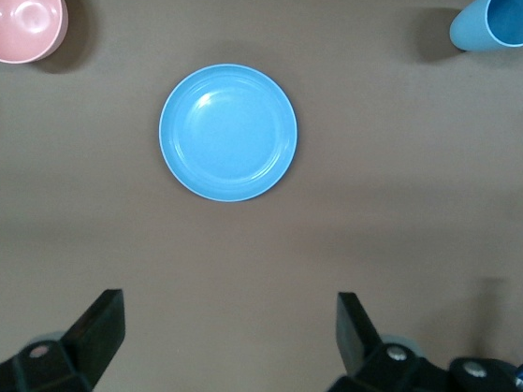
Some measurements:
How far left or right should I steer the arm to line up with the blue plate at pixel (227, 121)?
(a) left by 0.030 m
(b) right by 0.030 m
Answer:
a
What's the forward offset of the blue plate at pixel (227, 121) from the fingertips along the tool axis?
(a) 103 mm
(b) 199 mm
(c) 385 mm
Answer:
c
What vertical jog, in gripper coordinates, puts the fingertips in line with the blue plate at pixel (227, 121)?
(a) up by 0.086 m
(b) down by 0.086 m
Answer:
a
